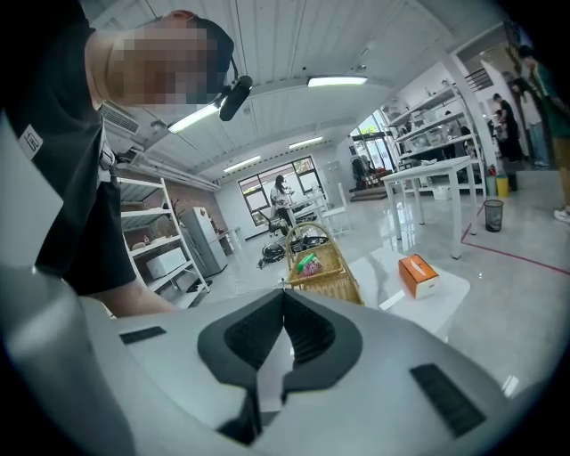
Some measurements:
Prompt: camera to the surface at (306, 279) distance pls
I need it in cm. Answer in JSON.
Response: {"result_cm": 34.9}

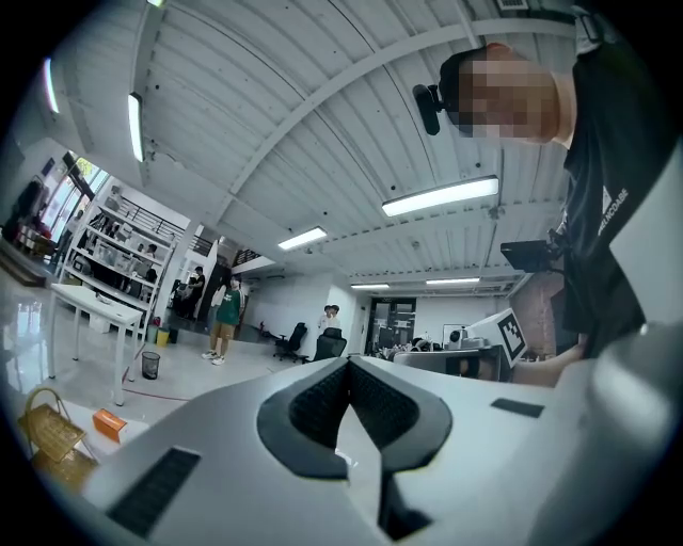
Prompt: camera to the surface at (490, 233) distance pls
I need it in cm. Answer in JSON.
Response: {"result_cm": 199.6}

